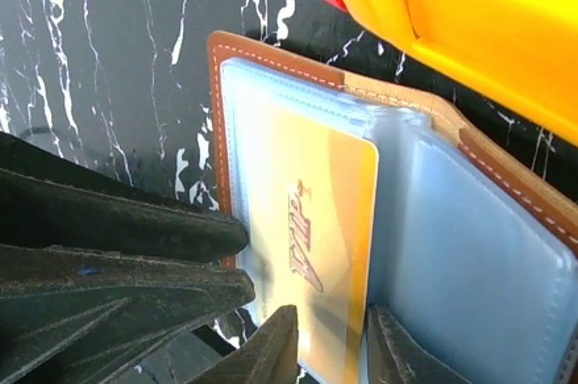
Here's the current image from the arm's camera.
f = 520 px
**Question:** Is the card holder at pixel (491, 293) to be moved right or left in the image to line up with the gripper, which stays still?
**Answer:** Left.

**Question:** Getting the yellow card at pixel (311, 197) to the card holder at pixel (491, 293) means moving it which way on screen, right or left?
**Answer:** Right.

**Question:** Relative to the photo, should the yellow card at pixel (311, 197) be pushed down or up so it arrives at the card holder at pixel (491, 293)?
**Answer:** Down.

